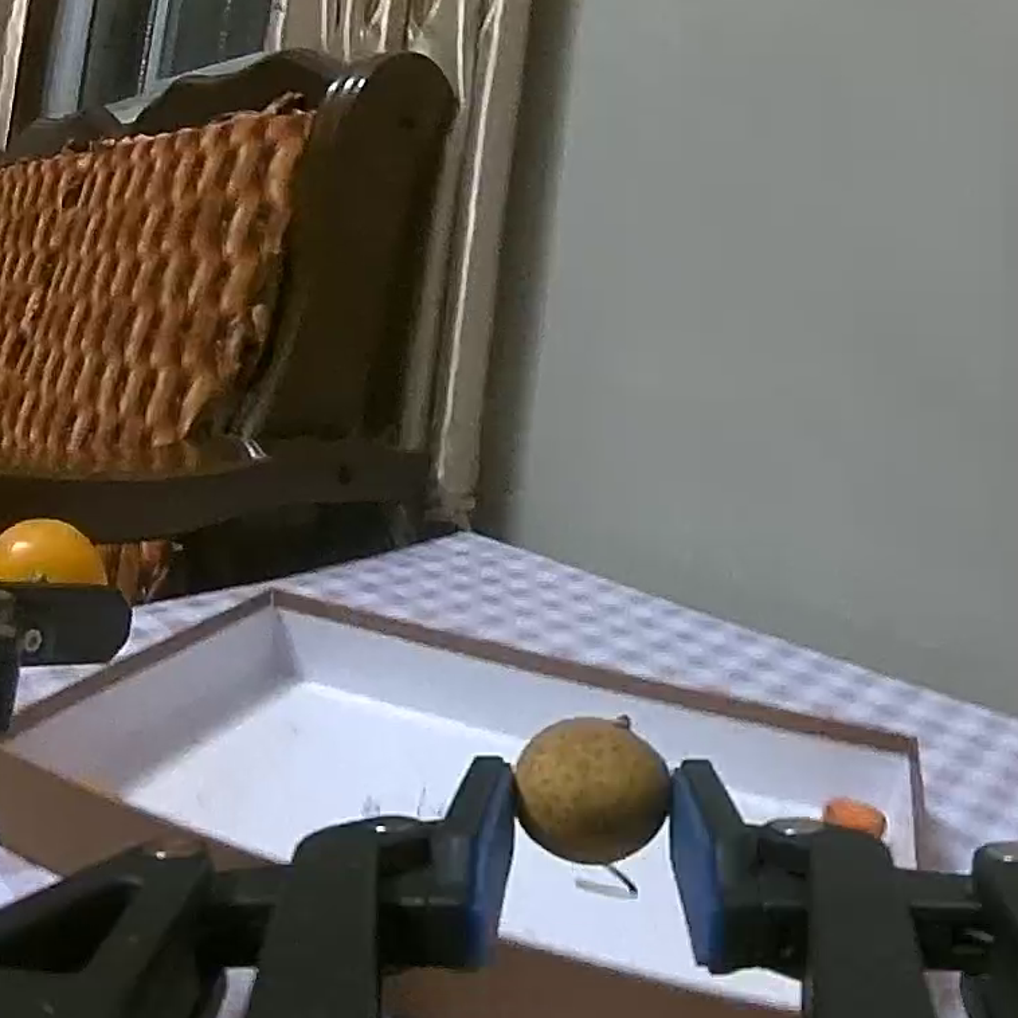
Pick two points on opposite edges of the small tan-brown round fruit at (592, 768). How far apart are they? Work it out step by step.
Real size ≈ 2.0 cm
Edges: (592, 717), (592, 862)
Size in pixels = 862 - 717 = 145 px
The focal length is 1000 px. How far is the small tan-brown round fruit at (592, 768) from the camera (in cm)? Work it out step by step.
Depth = focal length × real size / size in pixels = 1000 × 2.0 / 145 = 13.8 cm
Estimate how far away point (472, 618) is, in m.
0.630
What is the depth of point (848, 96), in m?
0.629
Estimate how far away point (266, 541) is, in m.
0.720
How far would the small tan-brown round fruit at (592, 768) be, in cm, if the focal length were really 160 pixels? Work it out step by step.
Depth = focal length × real size / size in pixels = 160 × 2.0 / 145 = 2.2 cm
